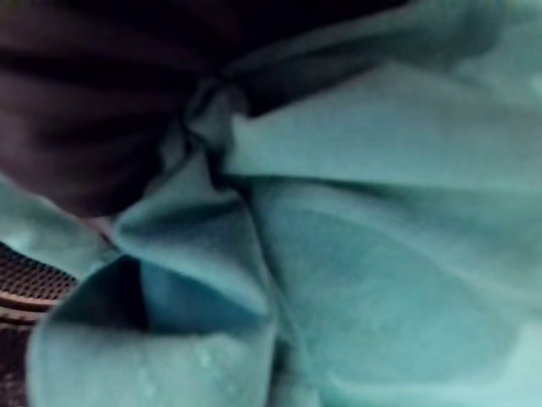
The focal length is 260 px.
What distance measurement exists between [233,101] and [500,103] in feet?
0.226

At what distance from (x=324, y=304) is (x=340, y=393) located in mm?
26

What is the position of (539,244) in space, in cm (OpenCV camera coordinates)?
(7.1, 0.7, 6.8)

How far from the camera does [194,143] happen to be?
0.072 m

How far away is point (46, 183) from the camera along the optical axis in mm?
68

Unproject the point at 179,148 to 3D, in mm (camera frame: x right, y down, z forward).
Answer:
(-23, -19, 72)

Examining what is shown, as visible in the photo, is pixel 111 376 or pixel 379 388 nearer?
pixel 111 376

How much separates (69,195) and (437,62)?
0.341 feet

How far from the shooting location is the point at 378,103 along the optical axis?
0.226 feet

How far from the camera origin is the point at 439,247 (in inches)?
2.75

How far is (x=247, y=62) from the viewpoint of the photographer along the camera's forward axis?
75 mm

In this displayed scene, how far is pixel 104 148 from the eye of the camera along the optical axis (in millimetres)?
67

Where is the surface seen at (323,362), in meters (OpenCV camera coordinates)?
(0.016, 0.039, 0.072)

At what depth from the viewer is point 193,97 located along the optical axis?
0.073m

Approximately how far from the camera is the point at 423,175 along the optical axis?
0.068 metres

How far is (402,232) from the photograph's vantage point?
70mm

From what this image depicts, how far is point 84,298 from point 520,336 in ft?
0.370

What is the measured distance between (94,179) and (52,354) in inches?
1.65

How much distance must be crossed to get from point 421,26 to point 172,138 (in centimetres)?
7.1
